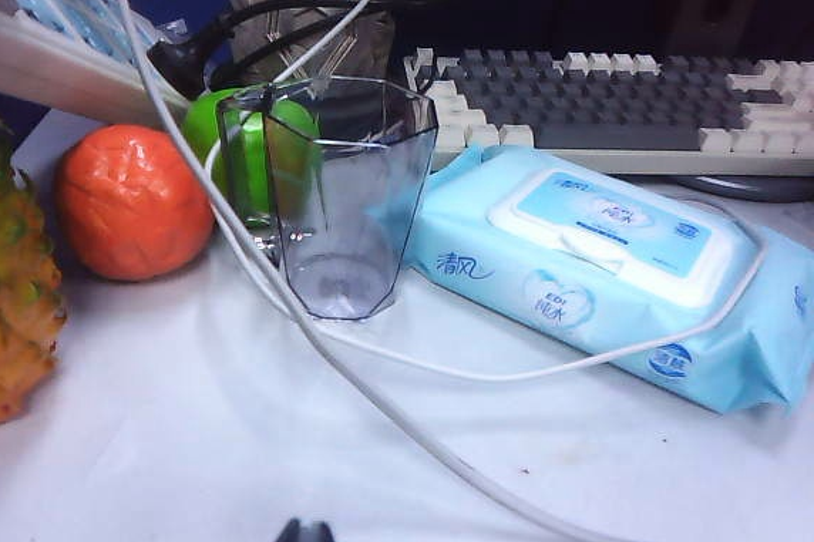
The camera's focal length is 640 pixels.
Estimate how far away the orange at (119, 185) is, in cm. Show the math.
Physical size ≈ 7.7 cm
Endpoints: (90, 132), (168, 273)
Apparent size = √((168 - 90)² + (273 - 132)²) = 161 px
Distance from the camera = focal length × physical size / apparent size = 640 × 7.7 / 161 = 30.6 cm
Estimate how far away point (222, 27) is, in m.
0.40
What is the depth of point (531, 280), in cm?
31.8
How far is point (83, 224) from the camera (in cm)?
30.9
